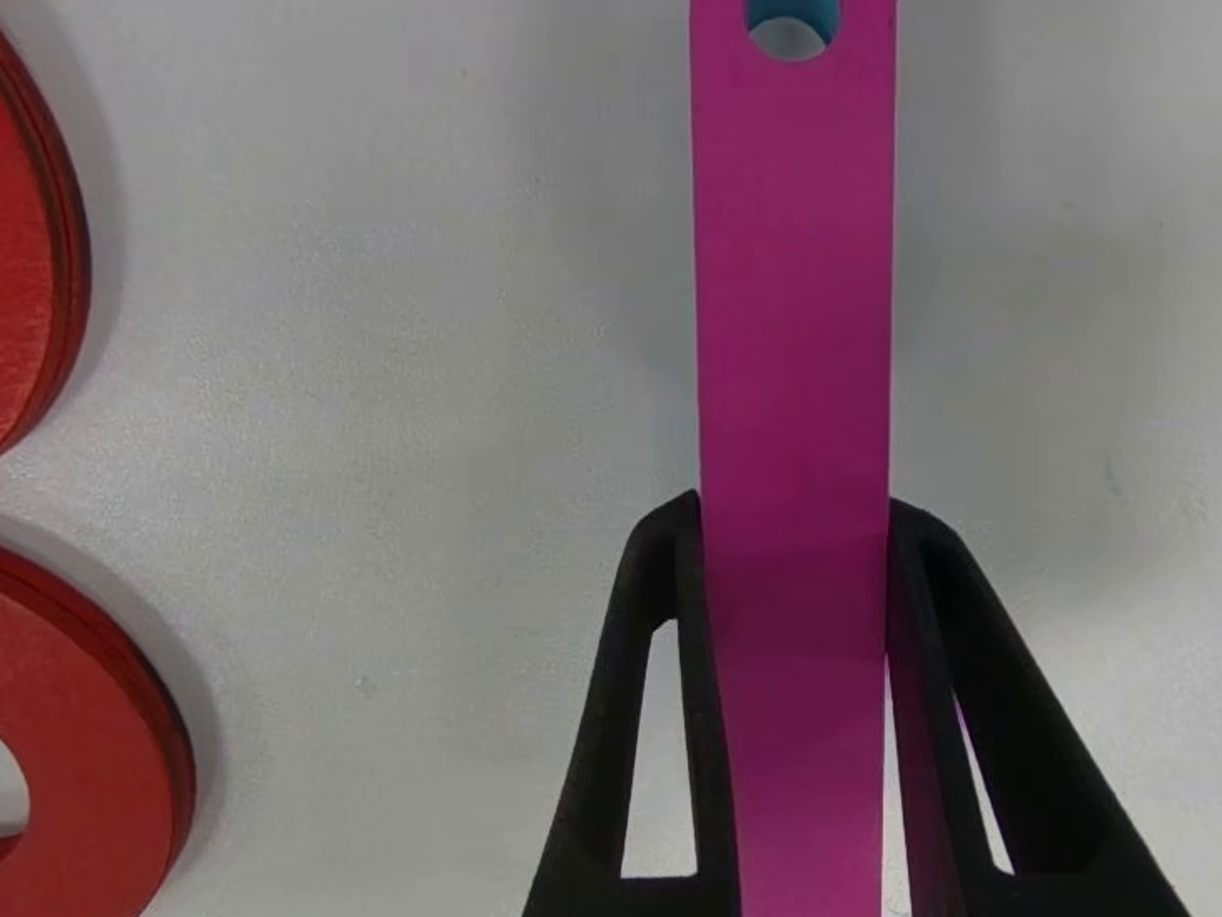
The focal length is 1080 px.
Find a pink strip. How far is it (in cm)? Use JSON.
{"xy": [790, 119], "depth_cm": 10.1}
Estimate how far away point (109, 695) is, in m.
0.144
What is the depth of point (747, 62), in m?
0.099
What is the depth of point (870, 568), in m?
0.116
